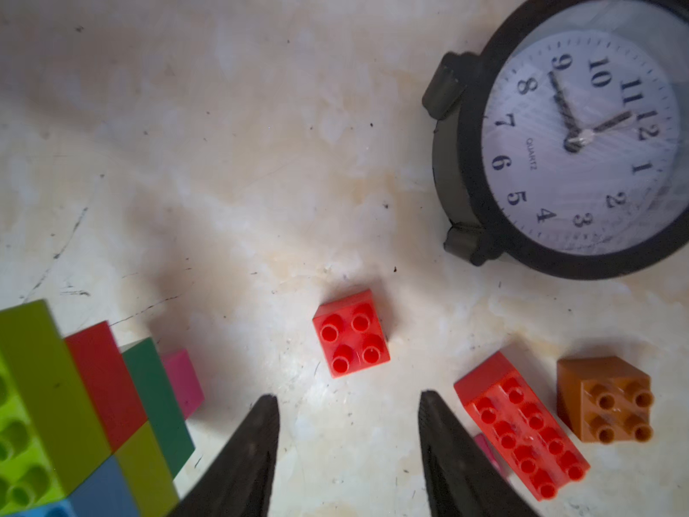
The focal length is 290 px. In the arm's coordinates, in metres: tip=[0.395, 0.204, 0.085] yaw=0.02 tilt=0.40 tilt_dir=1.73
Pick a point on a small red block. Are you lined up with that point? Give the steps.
Small red block: pixel (351, 333)
Where the gripper would land: (351, 358)
Gap right in the image ≈ -0.001 m
Gap up in the image ≈ 0.011 m
Image right, in the arm's axes = (cos(yaw), sin(yaw)) = (cos(0.02), sin(0.02)) = (1.000, 0.020)
Image up, in the arm's axes = (-sin(yaw), cos(yaw)) = (-0.020, 1.000)
Move = gap right × image right + gap up × image up = -0.001 × (1.000, 0.020) + 0.011 × (-0.020, 1.000) = (-0.001, 0.011) m
Goal = tip + move = (0.395, 0.204) + (-0.001, 0.011) = (0.394, 0.215) m
Length of the move = √((-0.001)² + 0.011²) = 0.011 m
Lined up (within 0.02 m)? 0.011 < 0.02, so yes
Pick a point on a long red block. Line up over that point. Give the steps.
Long red block: pixel (519, 425)
Where the gripper would land: (351, 358)
Gap right in the image ≈ 0.083 m
Gap up in the image ≈ -0.031 m
Image right, in the arm's axes = (cos(yaw), sin(yaw)) = (cos(0.02), sin(0.02)) = (1.000, 0.020)
Image up, in the arm's axes = (-sin(yaw), cos(yaw)) = (-0.020, 1.000)
Move = gap right × image right + gap up × image up = 0.083 × (1.000, 0.020) + (-0.031) × (-0.020, 1.000) = (0.084, -0.029) m
Goal = tip + move = (0.395, 0.204) + (0.084, -0.029) = (0.479, 0.175) m
Length of the move = √(0.084² + (-0.029)²) = 0.089 m
Lined up already (within 0.02 m)? 0.089 ≥ 0.02, so no
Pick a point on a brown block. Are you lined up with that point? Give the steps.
Brown block: pixel (604, 399)
Where the gripper would land: (351, 358)
Gap right in the image ≈ 0.122 m
Gap up in the image ≈ -0.016 m
Image right, in the arm's axes = (cos(yaw), sin(yaw)) = (cos(0.02), sin(0.02)) = (1.000, 0.020)
Image up, in the arm's axes = (-sin(yaw), cos(yaw)) = (-0.020, 1.000)
Move = gap right × image right + gap up × image up = 0.122 × (1.000, 0.020) + (-0.016) × (-0.020, 1.000) = (0.122, -0.014) m
Goal = tip + move = (0.395, 0.204) + (0.122, -0.014) = (0.517, 0.190) m
Length of the move = √(0.122² + (-0.014)²) = 0.123 m
Lined up (within 0.02 m)? 0.123 ≥ 0.02, so no
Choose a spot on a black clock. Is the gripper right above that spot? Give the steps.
Black clock: pixel (600, 134)
Where the gripper would land: (351, 358)
Gap right in the image ≈ 0.102 m
Gap up in the image ≈ 0.096 m
Image right, in the arm's axes = (cos(yaw), sin(yaw)) = (cos(0.02), sin(0.02)) = (1.000, 0.020)
Image up, in the arm's axes = (-sin(yaw), cos(yaw)) = (-0.020, 1.000)
Move = gap right × image right + gap up × image up = 0.102 × (1.000, 0.020) + 0.096 × (-0.020, 1.000) = (0.100, 0.098) m
Goal = tip + move = (0.395, 0.204) + (0.100, 0.098) = (0.495, 0.302) m
Length of the move = √(0.100² + 0.098²) = 0.140 m
Lined up (within 0.02 m)? 0.140 ≥ 0.02, so no
